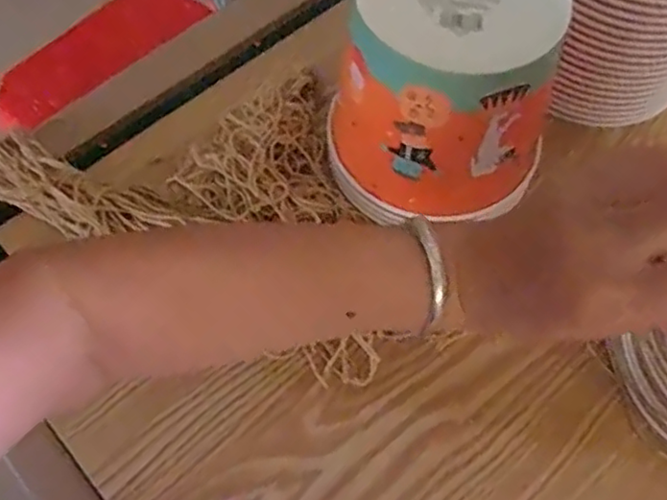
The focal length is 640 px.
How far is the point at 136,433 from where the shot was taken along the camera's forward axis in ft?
1.392

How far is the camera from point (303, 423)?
16.70 inches

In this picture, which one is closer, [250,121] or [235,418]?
[235,418]

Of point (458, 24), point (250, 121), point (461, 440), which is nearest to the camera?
point (458, 24)

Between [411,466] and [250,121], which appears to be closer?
[411,466]

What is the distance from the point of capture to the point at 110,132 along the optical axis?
549mm

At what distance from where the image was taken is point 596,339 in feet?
1.455

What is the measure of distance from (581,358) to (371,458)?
0.519 ft

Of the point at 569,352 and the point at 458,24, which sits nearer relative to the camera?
the point at 458,24

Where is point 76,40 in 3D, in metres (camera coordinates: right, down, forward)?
(-0.345, -0.282, 0.864)

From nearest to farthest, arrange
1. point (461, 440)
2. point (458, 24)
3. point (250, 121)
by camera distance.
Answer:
point (458, 24) < point (461, 440) < point (250, 121)

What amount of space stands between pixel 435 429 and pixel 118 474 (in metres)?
0.202

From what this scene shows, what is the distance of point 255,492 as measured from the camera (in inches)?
16.02

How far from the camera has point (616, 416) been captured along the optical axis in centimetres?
42.3

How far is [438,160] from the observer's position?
406 millimetres

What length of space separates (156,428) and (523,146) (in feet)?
0.990

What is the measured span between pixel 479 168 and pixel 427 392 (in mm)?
152

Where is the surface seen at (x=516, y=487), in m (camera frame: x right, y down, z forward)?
(0.114, 0.147, 0.404)

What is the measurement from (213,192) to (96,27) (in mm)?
523

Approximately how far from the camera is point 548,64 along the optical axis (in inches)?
14.24

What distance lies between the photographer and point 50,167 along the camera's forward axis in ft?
1.598

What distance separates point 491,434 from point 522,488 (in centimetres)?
3.6

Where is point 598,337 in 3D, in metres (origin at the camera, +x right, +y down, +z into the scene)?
(0.184, 0.060, 0.444)
